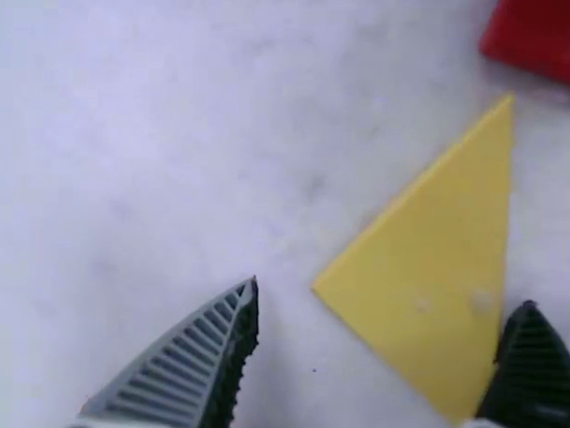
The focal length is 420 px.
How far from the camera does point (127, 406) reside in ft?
0.263

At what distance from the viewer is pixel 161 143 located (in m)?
0.122

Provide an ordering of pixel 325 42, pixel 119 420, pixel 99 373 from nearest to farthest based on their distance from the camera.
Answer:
1. pixel 119 420
2. pixel 325 42
3. pixel 99 373

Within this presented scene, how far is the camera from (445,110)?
10.6 cm

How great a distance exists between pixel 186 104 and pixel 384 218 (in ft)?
0.206

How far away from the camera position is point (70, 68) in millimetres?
122

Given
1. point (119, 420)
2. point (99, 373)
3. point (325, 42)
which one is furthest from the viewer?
point (99, 373)

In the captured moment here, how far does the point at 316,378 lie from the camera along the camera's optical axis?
0.415 feet

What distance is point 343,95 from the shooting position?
4.33 inches

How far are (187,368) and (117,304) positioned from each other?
56 millimetres

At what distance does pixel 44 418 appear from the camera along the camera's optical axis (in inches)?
5.89

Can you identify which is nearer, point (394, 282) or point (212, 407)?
point (212, 407)

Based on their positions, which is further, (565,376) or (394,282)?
(394,282)

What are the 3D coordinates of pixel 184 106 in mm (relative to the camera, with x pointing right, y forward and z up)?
(-28, 118, 30)

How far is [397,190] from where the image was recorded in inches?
4.41

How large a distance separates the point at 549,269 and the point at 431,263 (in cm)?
2.9

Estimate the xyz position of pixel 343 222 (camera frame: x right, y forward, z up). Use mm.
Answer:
(16, 116, -2)

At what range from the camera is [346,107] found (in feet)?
0.362

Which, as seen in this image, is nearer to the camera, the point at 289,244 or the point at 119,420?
the point at 119,420

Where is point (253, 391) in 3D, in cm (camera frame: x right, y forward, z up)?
(-1.0, 13.1, -5.5)

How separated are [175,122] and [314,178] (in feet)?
0.139

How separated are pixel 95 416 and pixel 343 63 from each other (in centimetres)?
9.5
